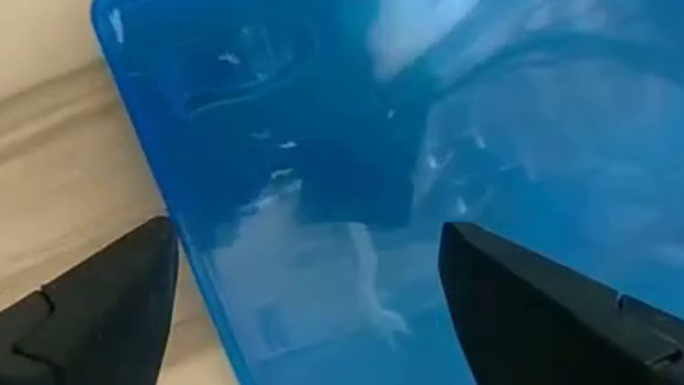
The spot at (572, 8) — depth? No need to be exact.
0.12 m
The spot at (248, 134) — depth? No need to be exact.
0.11 m
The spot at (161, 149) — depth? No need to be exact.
0.10 m
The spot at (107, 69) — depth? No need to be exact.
0.10 m
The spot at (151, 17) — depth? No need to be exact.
0.10 m
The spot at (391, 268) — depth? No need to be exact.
0.13 m
